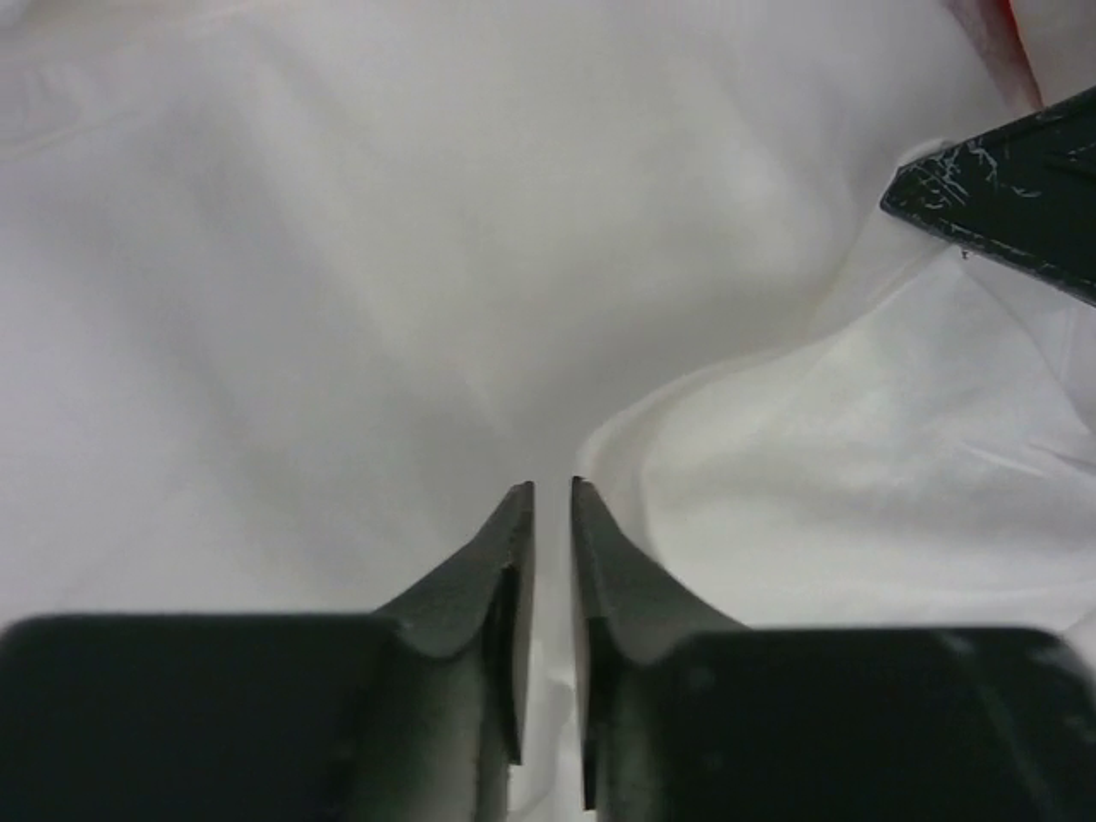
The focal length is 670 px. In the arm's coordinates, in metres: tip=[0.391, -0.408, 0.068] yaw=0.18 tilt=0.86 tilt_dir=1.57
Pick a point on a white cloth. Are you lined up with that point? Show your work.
White cloth: at (348, 257)
Going straight down, the gripper lands at: (520, 472)
Error right in the picture ≈ -0.046 m
Error up in the picture ≈ 0.060 m
Picture right, in the arm's axes = (cos(yaw), sin(yaw)) = (cos(0.18), sin(0.18)) = (0.984, 0.179)
Picture up, in the arm's axes = (-sin(yaw), cos(yaw)) = (-0.179, 0.984)
Move = error right * picture right + error up * picture up = -0.046 * (0.984, 0.179) + 0.060 * (-0.179, 0.984) = (-0.056, 0.051) m
New position = tip + move = (0.391, -0.408) + (-0.056, 0.051) = (0.335, -0.357) m
Distance to move = sqrt((-0.056)^2 + 0.051^2) = 0.076 m
Lined up (within 0.02 m)? 0.076 >= 0.02, so no
